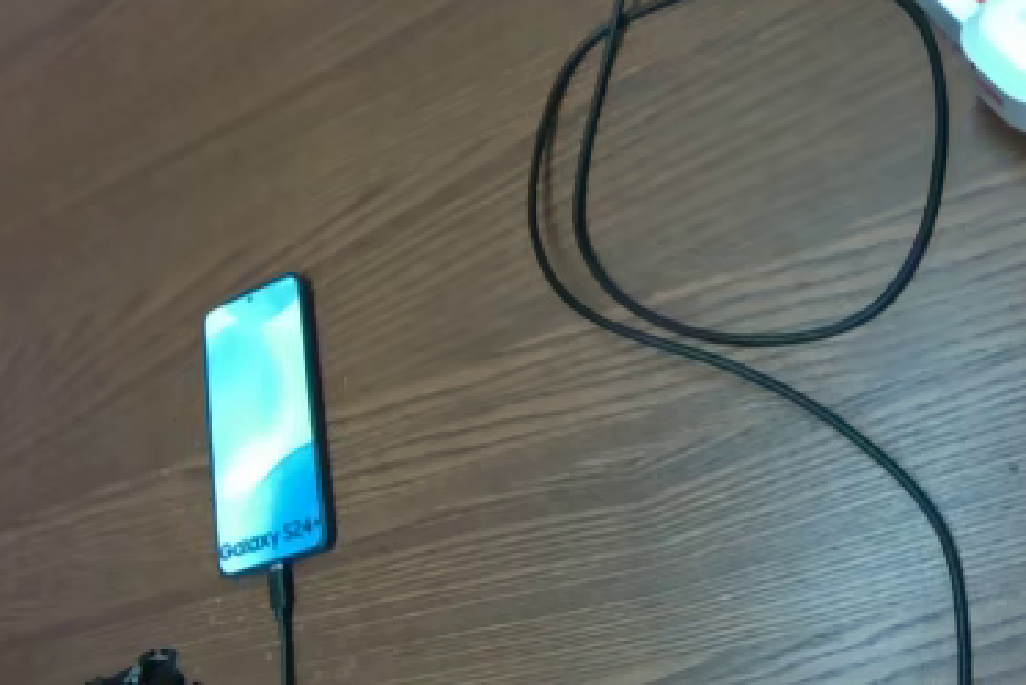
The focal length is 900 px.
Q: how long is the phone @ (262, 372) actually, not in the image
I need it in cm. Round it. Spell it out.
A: fifteen centimetres
